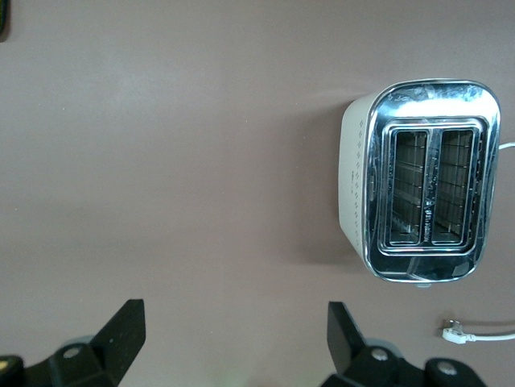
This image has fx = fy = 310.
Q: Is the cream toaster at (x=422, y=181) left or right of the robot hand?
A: right
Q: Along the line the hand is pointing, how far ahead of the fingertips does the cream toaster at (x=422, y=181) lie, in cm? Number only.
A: 22.7
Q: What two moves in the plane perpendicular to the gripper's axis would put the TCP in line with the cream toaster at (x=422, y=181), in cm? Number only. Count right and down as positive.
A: (21.6, -5.1)
